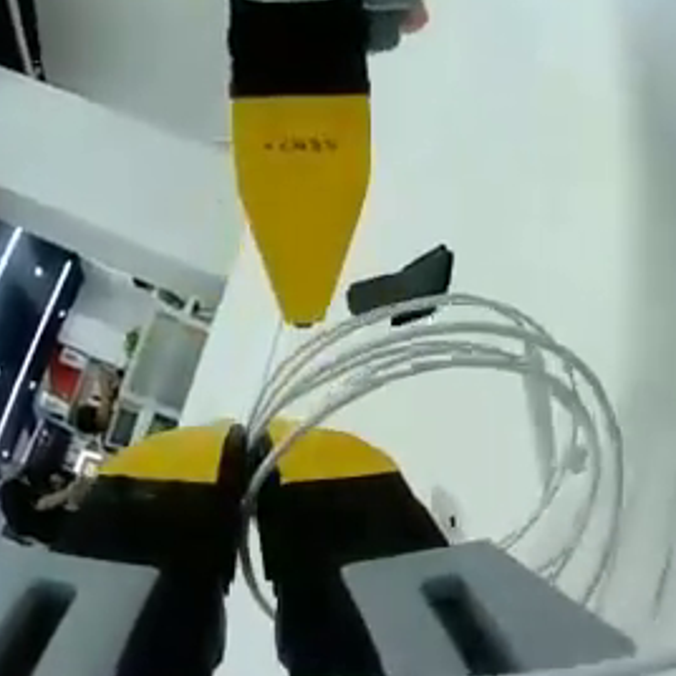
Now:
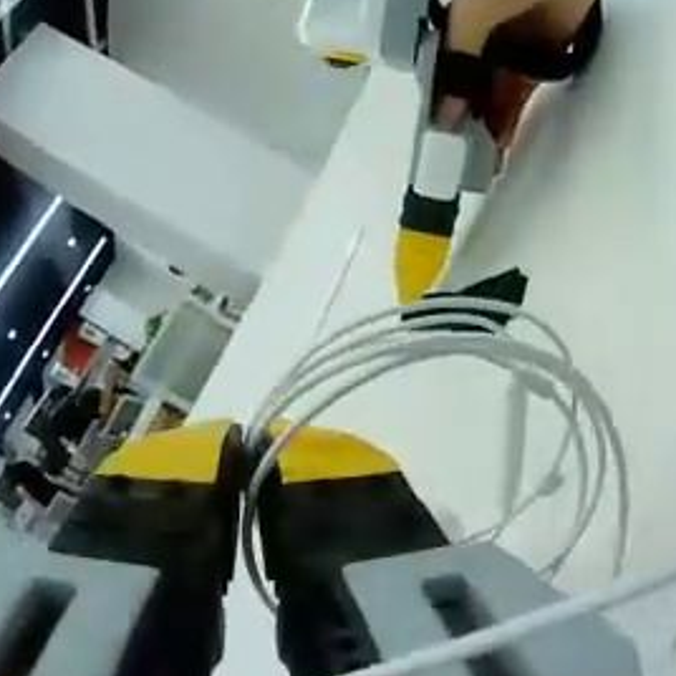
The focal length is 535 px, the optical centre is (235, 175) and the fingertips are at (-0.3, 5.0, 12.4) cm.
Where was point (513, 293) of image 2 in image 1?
[444, 271]
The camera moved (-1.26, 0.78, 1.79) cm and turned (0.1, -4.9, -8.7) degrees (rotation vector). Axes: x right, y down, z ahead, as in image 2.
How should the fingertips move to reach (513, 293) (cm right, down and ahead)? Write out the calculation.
In image 1: (444, 271)
Lens distortion: too large to triangulate
Depth ≈ 19.9 cm
Right of the camera ≈ 11.7 cm
Down from the camera ≈ 5.0 cm
Offset = (right, down, depth) - fingertips = (11.7, 5.0, 19.9) - (-0.3, 5.0, 12.4) = (12.0, 0.0, 7.5) cm
Would the fingertips close on that exact spot? no
